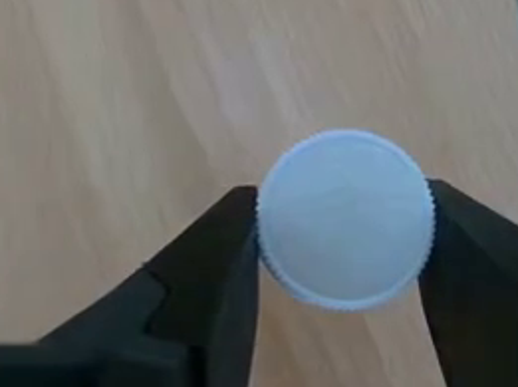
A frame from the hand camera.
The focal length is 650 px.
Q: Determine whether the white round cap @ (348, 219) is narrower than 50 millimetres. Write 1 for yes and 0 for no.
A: 1
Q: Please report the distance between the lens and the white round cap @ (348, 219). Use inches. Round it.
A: About 4 inches
